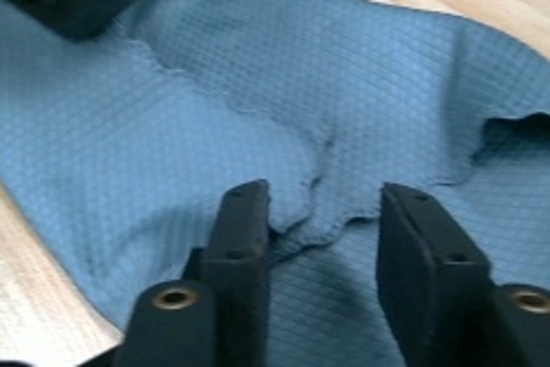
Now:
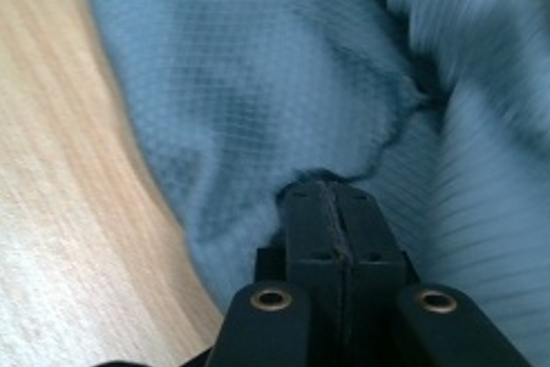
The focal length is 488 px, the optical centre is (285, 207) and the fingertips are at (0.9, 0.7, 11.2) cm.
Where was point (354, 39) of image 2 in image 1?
[256, 96]
